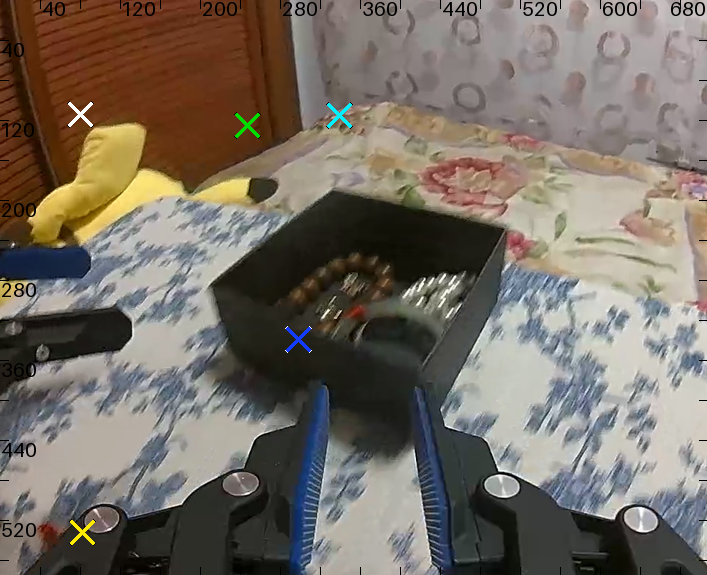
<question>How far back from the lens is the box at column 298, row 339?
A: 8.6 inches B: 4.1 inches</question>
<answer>A</answer>
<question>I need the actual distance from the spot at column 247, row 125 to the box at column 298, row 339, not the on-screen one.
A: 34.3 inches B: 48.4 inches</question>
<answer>B</answer>
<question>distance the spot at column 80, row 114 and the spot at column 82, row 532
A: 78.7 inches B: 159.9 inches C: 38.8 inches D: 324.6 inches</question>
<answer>C</answer>
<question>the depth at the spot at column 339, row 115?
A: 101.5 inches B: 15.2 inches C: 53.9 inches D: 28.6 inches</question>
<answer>C</answer>
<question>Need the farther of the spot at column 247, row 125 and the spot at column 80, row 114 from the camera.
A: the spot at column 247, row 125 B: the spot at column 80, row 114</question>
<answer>A</answer>
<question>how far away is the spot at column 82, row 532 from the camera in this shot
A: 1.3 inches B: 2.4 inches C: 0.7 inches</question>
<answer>B</answer>
